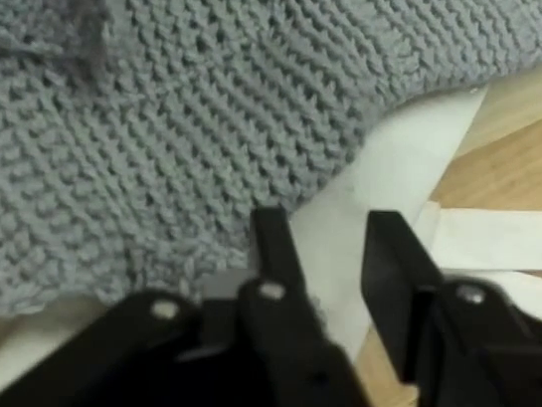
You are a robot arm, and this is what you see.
[request] Say whether the spot at (103, 247) is located less than 8.3 cm from the camera that shot this.
[reply] No.
[request] Say whether the spot at (494, 230) is located less than 20 cm from the camera that shot this.
[reply] No.
[request] Say whether the spot at (512, 203) is located less than 60 cm from the camera that shot this.
[reply] Yes.
[request] Say whether the spot at (526, 113) is located less than 20 cm from the camera that shot this.
[reply] No.
[request] Say whether the spot at (77, 395) is located less than 5 cm from the camera that shot this.
[reply] No.
[request] Say whether the spot at (415, 170) is located less than 45 cm from the camera that shot this.
[reply] Yes.
[request] The spot at (327, 381) closer than 5.4 cm to the lens?
[reply] No.
[request] How far apart, point to point, are the spot at (77, 395) and the spot at (494, 230)?
[reply] 24.6 cm.
